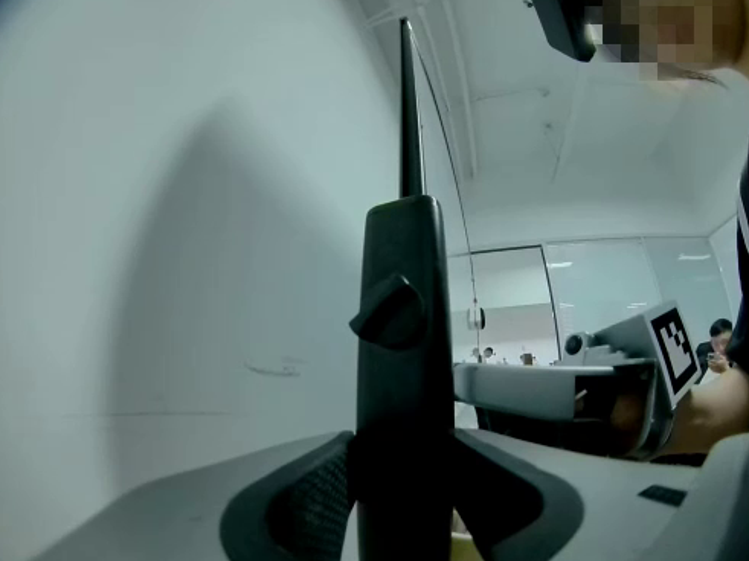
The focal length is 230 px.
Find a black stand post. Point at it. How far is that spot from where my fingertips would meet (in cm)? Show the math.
Where the fingertips would meet: at (422, 421), depth ≈ 11.0 cm
Black stand post: at (405, 330), depth ≈ 9.7 cm
Ahead = object depth - fingertip depth = 9.7 - 11.0 = -1.3 cm
Right of the fingertips ≈ -0.9 cm
Down from the fingertips ≈ -4.7 cm
Distance = sqrt(ahead^2 + right^2 + down^2) = sqrt((-1.3)^2 + (-0.9)^2 + (-4.7)^2) = 5.0 cm
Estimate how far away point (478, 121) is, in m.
1.88
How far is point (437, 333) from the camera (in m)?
0.10
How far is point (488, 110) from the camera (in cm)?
174.5
